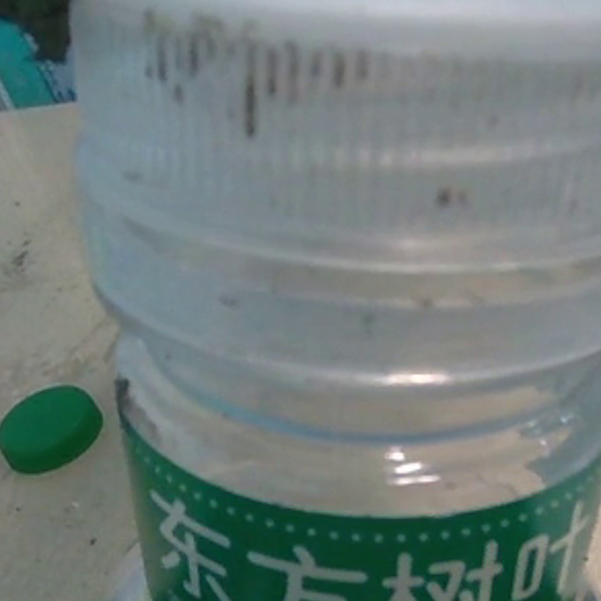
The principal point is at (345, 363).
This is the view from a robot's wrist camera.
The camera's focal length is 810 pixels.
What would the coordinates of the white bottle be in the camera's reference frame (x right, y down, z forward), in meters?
0.002, -0.008, 0.038
